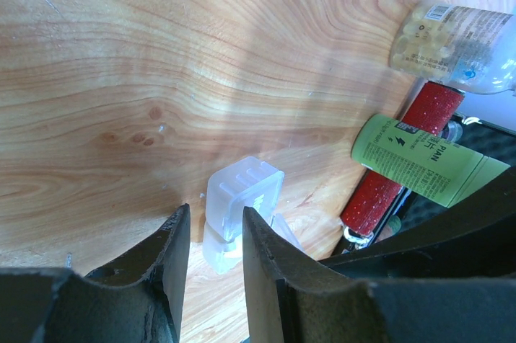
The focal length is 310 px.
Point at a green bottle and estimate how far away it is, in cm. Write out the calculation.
Pixel: (436, 167)
Edge pixels: (416, 192), (438, 138)
Apparent size = √((438 − 416)² + (192 − 138)²) = 58 px
True size ≈ 4.8 cm
Depth = focal length × true size / apparent size = 310 × 4.8 / 58 = 25.7 cm
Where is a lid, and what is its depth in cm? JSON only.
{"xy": [490, 168], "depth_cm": 23.0}
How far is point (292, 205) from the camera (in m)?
0.26
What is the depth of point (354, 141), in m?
0.29
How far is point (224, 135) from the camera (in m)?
0.15
